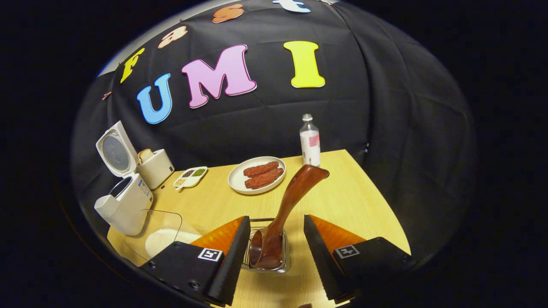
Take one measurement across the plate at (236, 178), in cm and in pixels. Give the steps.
Actual span ≈ 20.3 cm
Opposite edges: (229, 185), (285, 166)
Span in the image = √((285 − 229)² + (185 − 166)²) = 59 px
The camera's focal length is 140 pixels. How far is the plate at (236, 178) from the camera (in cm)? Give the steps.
Depth = focal length × actual span / span in the image = 140 × 20.3 / 59 = 48.2 cm
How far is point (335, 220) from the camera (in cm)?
23.8
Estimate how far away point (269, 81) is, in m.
0.521
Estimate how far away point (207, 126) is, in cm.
62.1
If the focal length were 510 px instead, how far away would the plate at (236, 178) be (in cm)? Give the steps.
Depth = focal length × actual span / span in the image = 510 × 20.3 / 59 = 175.5 cm
